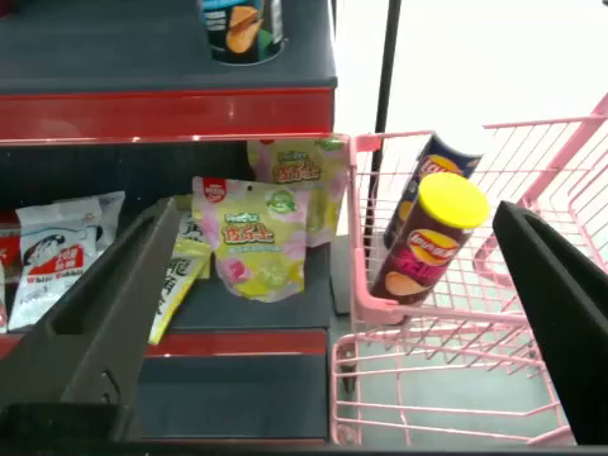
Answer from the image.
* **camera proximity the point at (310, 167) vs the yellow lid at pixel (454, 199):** yellow lid at pixel (454, 199)
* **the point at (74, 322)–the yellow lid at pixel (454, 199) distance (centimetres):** 37
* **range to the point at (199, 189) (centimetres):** 60
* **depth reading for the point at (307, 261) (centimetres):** 73
